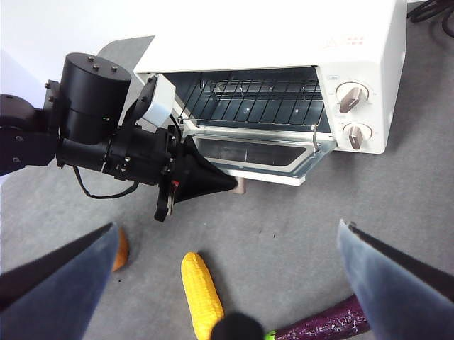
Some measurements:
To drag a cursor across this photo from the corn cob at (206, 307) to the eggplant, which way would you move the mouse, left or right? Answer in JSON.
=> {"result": "right"}
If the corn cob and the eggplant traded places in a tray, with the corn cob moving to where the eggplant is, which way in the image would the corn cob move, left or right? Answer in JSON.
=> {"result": "right"}
